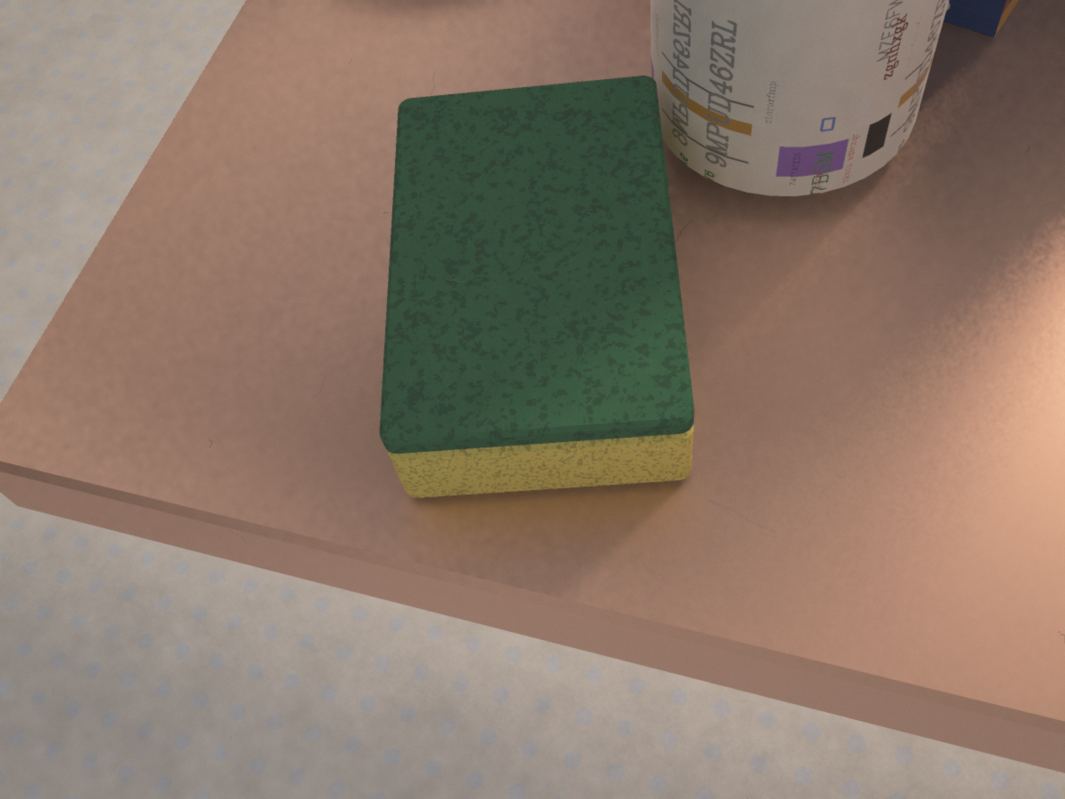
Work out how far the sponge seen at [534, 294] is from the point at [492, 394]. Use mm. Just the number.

27

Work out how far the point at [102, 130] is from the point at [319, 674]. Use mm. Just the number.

936

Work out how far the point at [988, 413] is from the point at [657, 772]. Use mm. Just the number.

882

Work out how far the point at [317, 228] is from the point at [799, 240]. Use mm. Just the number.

130

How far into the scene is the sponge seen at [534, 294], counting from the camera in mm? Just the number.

240

